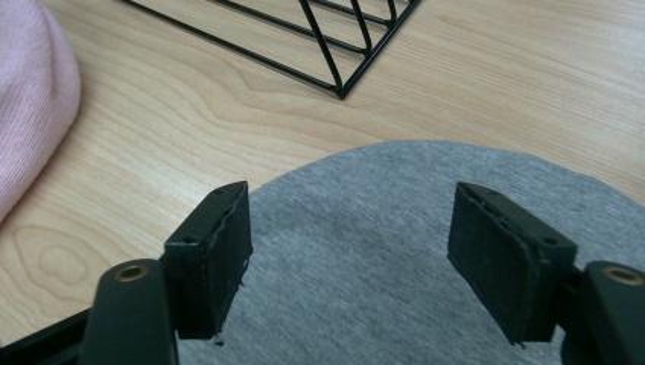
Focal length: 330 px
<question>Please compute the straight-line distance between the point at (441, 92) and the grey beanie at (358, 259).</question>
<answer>The grey beanie at (358, 259) lies at a distance from the point at (441, 92) of about 10.4 centimeters.</answer>
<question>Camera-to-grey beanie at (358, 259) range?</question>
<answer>Seen from the camera, the grey beanie at (358, 259) lies at a depth of 13.0 centimeters.</answer>
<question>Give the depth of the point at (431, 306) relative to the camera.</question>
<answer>From the viewpoint of this photo, the point at (431, 306) is 12.1 centimeters away.</answer>
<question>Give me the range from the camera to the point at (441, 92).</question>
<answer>The distance between the lens and the point at (441, 92) is 17.7 centimeters.</answer>
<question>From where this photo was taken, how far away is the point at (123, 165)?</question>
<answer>The distance between the lens and the point at (123, 165) is 16.1 centimeters.</answer>
